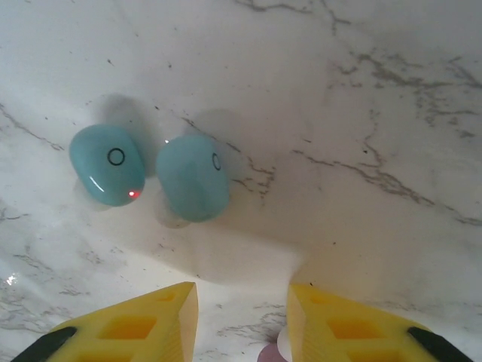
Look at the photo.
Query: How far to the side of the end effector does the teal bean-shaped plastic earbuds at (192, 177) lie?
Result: left: 12mm
